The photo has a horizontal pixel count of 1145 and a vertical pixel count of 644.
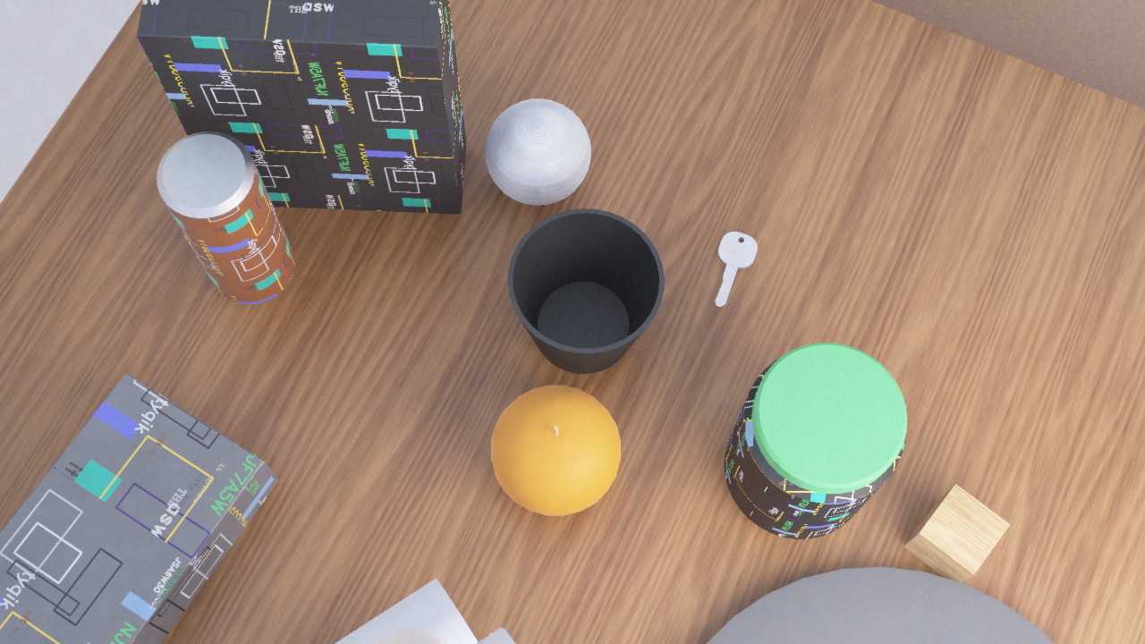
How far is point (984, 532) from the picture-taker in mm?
781

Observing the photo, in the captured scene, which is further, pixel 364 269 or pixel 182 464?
pixel 364 269

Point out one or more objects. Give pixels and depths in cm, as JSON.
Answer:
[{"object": "can", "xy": [226, 216], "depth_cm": 74.7}, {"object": "jar", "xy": [815, 440], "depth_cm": 71.7}]

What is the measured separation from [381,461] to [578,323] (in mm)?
148

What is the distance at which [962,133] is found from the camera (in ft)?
3.000

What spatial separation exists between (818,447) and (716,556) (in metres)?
0.128

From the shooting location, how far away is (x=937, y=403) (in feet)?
2.779

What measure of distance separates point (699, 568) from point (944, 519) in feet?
0.470

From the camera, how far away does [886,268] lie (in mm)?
879

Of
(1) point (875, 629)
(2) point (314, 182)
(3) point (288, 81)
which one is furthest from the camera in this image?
(2) point (314, 182)

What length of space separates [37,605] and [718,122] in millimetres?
510

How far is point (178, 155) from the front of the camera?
2.464ft

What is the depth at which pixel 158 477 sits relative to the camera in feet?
2.548

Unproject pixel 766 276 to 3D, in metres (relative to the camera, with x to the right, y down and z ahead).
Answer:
(0.123, -0.029, 0.876)

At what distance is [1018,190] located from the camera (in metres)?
0.900

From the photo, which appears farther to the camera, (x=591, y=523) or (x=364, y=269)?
(x=364, y=269)

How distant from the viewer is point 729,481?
2.661 ft

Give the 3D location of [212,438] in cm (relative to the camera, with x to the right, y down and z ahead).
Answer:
(-20.5, 6.7, 78.5)
